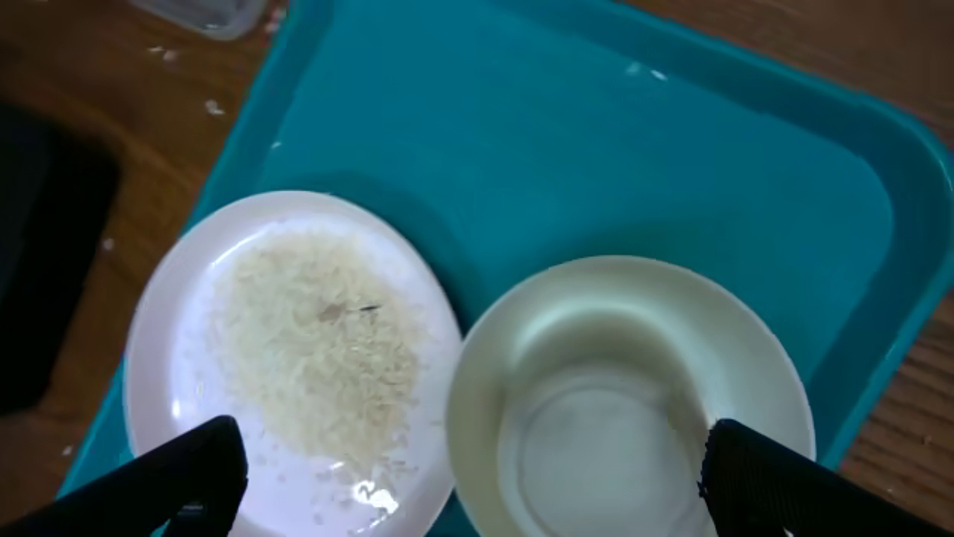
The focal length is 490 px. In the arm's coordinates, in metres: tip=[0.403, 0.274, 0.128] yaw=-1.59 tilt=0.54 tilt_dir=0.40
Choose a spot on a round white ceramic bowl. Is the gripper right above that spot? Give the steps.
Round white ceramic bowl: at (617, 355)
Where the gripper would land: (528, 376)
Offset right in the picture ≈ 0.032 m
Offset up in the picture ≈ 0.008 m
Picture right, in the arm's axes = (cos(yaw), sin(yaw)) = (cos(-1.59), sin(-1.59)) = (-0.019, -1.000)
Picture up, in the arm's axes = (-sin(yaw), cos(yaw)) = (1.000, -0.019)
Move = offset right * picture right + offset up * picture up = 0.032 * (-0.019, -1.000) + 0.008 * (1.000, -0.019) = (0.007, -0.032) m
New position = tip + move = (0.403, 0.274) + (0.007, -0.032) = (0.410, 0.242) m
Distance to move = sqrt(0.007^2 + (-0.032)^2) = 0.033 m
Lined up (within 0.02 m)? 0.033 >= 0.02, so no
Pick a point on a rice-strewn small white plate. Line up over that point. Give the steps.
Rice-strewn small white plate: at (295, 504)
Where the gripper would land: (528, 376)
Offset right in the picture ≈ -0.120 m
Offset up in the picture ≈ -0.075 m
Picture right, in the arm's axes = (cos(yaw), sin(yaw)) = (cos(-1.59), sin(-1.59)) = (-0.019, -1.000)
Picture up, in the arm's axes = (-sin(yaw), cos(yaw)) = (1.000, -0.019)
Move = offset right * picture right + offset up * picture up = -0.120 * (-0.019, -1.000) + (-0.075) * (1.000, -0.019) = (-0.073, 0.121) m
New position = tip + move = (0.403, 0.274) + (-0.073, 0.121) = (0.330, 0.395) m
Distance to move = sqrt((-0.073)^2 + 0.121^2) = 0.141 m
Lined up before the move (within 0.02 m)? 0.141 >= 0.02, so no
